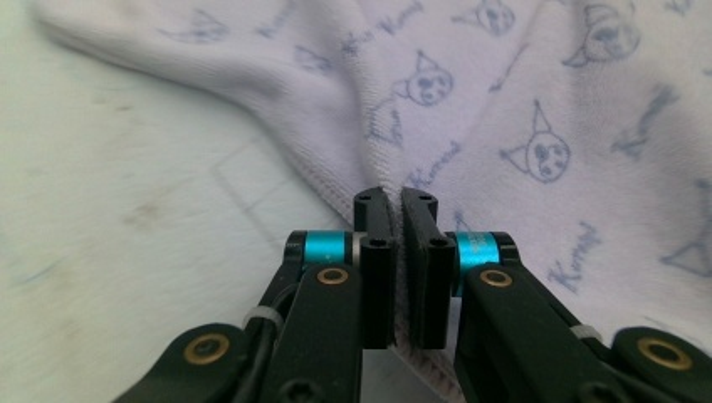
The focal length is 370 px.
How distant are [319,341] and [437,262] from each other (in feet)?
0.107

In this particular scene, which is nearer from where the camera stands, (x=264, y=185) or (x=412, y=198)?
(x=412, y=198)

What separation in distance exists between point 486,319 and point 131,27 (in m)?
0.196

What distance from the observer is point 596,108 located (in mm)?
133

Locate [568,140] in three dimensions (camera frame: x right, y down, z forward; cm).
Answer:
(7.4, -2.1, 12.6)

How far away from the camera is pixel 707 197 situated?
0.349 ft

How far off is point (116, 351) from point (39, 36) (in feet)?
0.549

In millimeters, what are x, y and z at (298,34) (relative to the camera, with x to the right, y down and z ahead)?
(-26, -75, 163)

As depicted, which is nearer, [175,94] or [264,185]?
[264,185]

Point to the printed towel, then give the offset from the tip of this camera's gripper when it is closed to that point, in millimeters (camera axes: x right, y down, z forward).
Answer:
[539, 101], offset (59, -45, 22)

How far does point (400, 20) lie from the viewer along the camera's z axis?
0.163 meters

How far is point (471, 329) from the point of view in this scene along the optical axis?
0.070 m

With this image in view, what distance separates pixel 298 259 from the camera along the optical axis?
0.081 m

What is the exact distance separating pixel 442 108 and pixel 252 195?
0.251 ft

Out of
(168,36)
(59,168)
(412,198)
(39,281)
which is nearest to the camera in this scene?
(412,198)

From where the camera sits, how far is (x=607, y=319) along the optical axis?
91mm

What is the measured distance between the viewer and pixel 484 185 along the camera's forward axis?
0.374 feet

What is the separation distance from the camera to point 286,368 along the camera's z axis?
0.164ft
